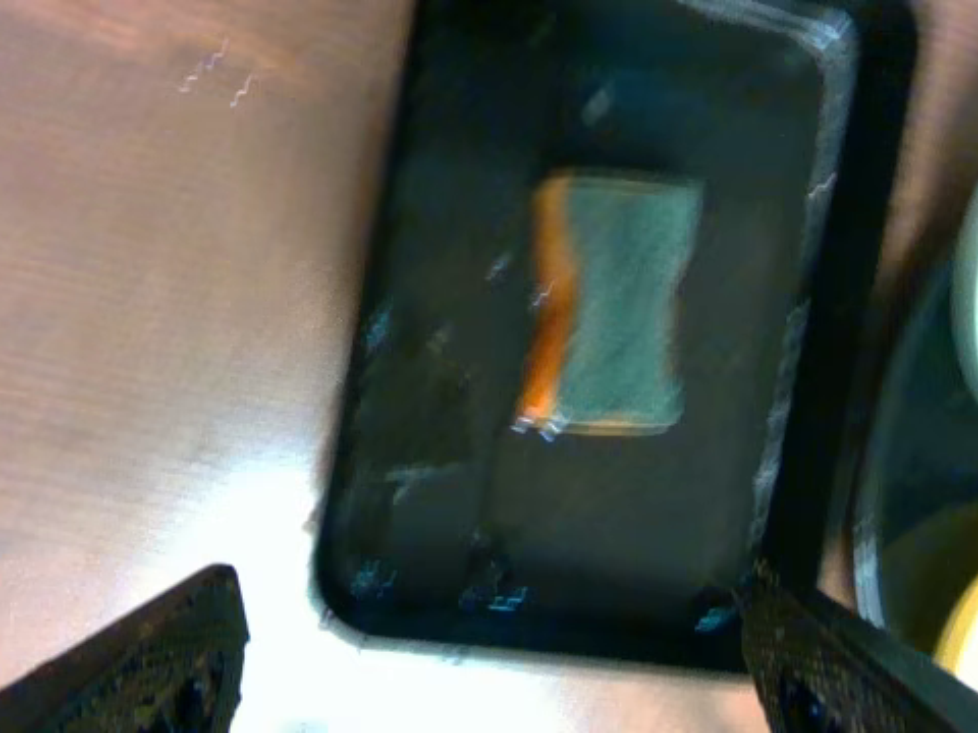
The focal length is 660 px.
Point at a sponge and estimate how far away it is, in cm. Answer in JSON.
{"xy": [616, 216], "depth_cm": 23.3}
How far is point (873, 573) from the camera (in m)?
0.284
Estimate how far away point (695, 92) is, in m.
0.264
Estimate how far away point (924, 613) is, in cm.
29.8
